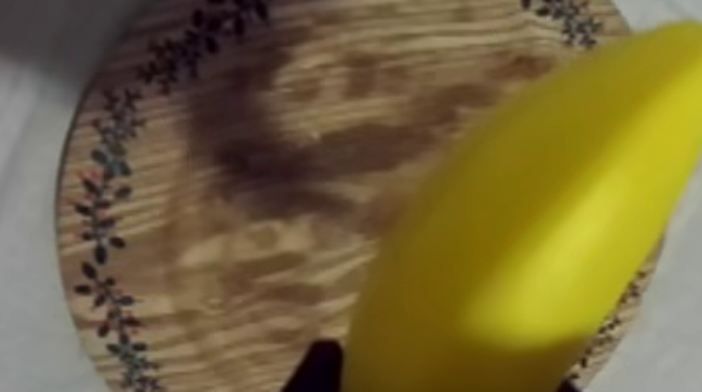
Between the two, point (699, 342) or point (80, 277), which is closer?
point (80, 277)

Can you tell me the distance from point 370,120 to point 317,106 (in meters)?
0.03

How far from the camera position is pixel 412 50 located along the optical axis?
0.29 meters

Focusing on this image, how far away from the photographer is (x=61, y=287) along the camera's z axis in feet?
0.98

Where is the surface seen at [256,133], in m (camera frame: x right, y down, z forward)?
(-0.041, -0.027, 0.288)

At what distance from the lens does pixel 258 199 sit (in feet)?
0.98

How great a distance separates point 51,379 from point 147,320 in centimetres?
6.9

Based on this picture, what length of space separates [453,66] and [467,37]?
1.5 centimetres

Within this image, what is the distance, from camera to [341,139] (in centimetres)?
29.8

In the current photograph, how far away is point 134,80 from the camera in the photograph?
0.27m

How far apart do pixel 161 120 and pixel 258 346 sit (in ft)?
0.40

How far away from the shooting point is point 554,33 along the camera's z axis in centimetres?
29.7

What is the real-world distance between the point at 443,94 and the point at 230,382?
0.575 ft

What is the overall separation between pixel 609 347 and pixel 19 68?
34.2cm

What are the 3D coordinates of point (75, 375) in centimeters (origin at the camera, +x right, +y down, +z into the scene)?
(-14.2, 9.3, 31.3)

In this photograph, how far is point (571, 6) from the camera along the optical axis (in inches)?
11.51

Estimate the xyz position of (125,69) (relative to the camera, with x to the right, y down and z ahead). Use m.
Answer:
(-0.094, -0.051, 0.263)

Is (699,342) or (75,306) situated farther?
(699,342)

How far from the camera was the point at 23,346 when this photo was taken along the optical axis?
303 millimetres

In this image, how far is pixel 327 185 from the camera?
30.3 cm
